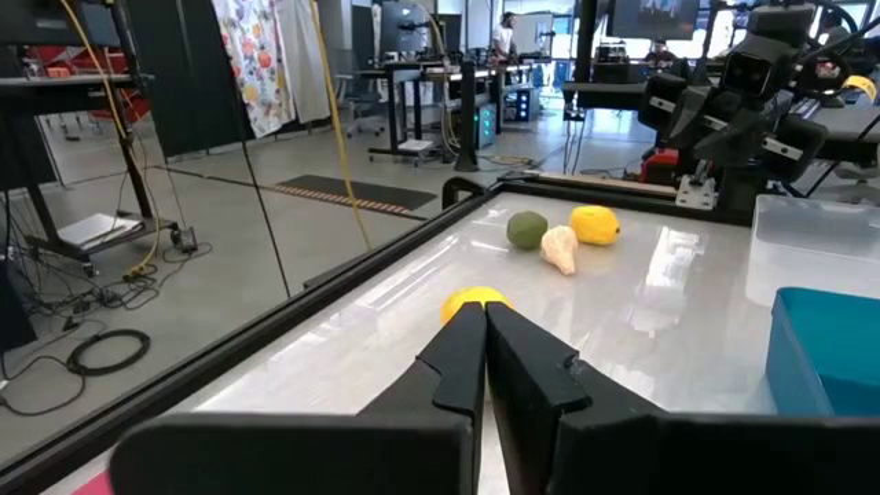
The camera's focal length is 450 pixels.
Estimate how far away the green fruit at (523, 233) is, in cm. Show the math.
True span ≈ 4.7 cm
Edge pixels: (517, 246), (534, 213)
Apparent span = sqrt((534 - 517)^2 + (246 - 213)^2) = 37 px
Depth = focal length * true span / apparent span = 450 * 4.7 / 37 = 57.2 cm
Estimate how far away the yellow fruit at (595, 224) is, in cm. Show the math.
True span ≈ 4.8 cm
Edge pixels: (595, 206), (595, 244)
Apparent span = 244 - 206 = 38 px
Depth = focal length * true span / apparent span = 450 * 4.8 / 38 = 56.8 cm
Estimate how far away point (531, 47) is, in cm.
445.2
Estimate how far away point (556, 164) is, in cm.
419.7
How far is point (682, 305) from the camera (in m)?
0.444
